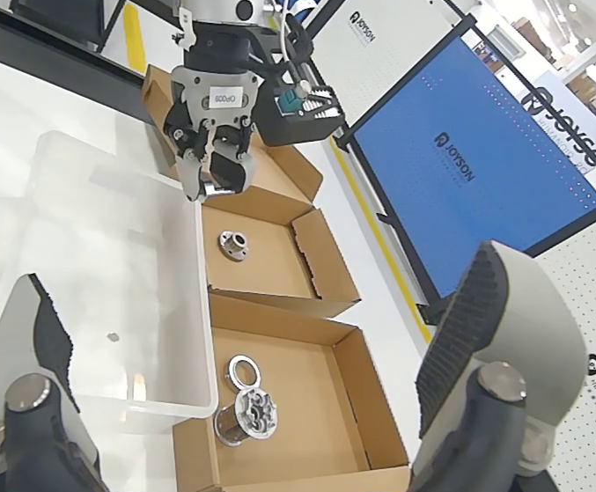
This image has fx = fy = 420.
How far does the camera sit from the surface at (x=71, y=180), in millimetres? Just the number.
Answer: 510
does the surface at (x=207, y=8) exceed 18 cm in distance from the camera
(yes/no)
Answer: Yes
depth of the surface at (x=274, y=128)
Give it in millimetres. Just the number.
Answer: 311
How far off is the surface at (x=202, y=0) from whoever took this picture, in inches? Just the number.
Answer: 12.0
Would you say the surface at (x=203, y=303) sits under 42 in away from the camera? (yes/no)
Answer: Yes
